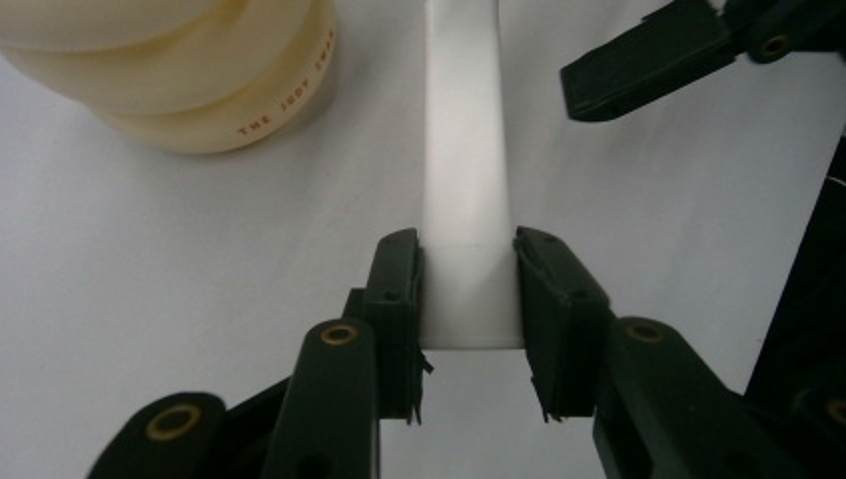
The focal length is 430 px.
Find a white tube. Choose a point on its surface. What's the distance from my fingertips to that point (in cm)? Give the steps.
Where the fingertips would meet: pixel (460, 268), depth ≈ 11.4 cm
White tube: pixel (471, 304), depth ≈ 7.9 cm
Ahead = object depth - fingertip depth = 7.9 - 11.4 = -3.5 cm
Right of the fingertips ≈ -0.1 cm
Down from the fingertips ≈ 0.4 cm
Distance = sqrt(ahead^2 + right^2 + down^2) = sqrt((-3.5)^2 + (-0.1)^2 + 0.4^2) = 3.5 cm
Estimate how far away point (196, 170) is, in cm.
17.6
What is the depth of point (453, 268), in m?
0.081
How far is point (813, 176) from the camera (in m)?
0.178
